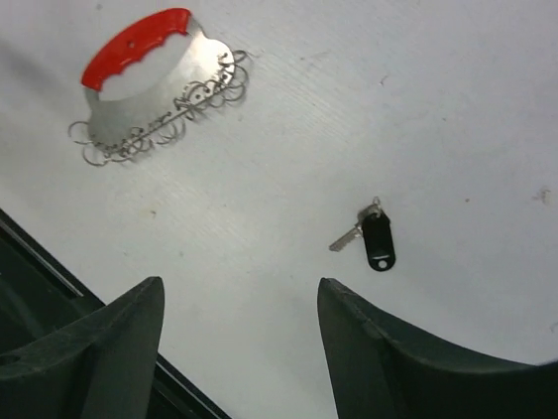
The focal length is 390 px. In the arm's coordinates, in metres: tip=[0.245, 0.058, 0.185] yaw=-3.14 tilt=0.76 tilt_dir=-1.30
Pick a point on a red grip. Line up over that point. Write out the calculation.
Red grip: at (147, 34)
Where the gripper would land: (297, 230)
Offset right in the picture: about -0.132 m
Offset up in the picture: about 0.166 m
Picture right, in the arm's axes = (cos(yaw), sin(yaw)) = (cos(-3.14), sin(-3.14)) = (-1.000, -0.002)
Picture up, in the arm's axes = (-sin(yaw), cos(yaw)) = (0.002, -1.000)
Move = offset right * picture right + offset up * picture up = -0.132 * (-1.000, -0.002) + 0.166 * (0.002, -1.000) = (0.132, -0.166) m
New position = tip + move = (0.245, 0.058) + (0.132, -0.166) = (0.377, -0.108) m
Length of the move = sqrt(0.132^2 + (-0.166)^2) = 0.212 m
Lined up before moving (within 0.02 m)? 0.212 >= 0.02, so no
